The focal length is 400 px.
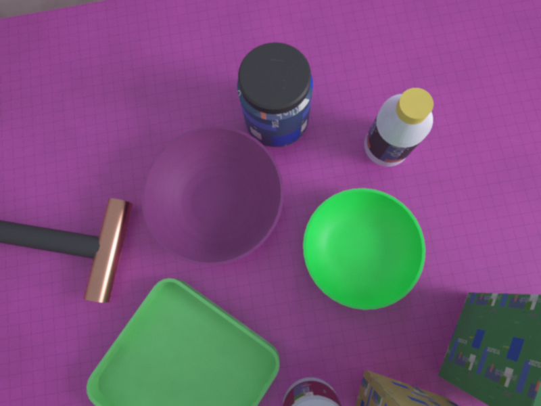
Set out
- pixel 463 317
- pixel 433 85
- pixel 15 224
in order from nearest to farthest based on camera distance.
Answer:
pixel 463 317 < pixel 15 224 < pixel 433 85

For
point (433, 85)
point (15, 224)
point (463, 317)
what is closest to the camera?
point (463, 317)

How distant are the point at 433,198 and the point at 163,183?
302 mm

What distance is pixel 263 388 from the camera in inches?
15.97

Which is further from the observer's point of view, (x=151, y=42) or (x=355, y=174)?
(x=151, y=42)

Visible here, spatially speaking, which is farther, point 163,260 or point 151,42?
point 151,42

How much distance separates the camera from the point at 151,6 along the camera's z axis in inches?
20.47

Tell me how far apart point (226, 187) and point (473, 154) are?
285 mm

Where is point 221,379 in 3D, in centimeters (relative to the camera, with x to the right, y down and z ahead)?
(-5.1, 18.5, 42.2)

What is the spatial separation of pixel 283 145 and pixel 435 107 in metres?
0.186

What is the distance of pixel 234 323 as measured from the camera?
1.365ft

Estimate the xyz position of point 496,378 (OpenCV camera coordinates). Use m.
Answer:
(0.177, 0.138, 0.317)

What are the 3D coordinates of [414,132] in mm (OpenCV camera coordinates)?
(136, -66, 382)

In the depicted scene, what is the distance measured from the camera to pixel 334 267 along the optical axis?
440 mm

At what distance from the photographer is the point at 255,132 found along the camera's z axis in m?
0.447

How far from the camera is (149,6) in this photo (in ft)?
1.707

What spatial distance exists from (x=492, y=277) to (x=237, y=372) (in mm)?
291

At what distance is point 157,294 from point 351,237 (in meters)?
0.222

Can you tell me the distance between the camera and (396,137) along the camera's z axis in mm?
388

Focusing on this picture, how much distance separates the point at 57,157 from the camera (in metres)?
0.483

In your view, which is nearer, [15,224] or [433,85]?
[15,224]

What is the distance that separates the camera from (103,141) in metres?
0.485

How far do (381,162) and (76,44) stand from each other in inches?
15.95
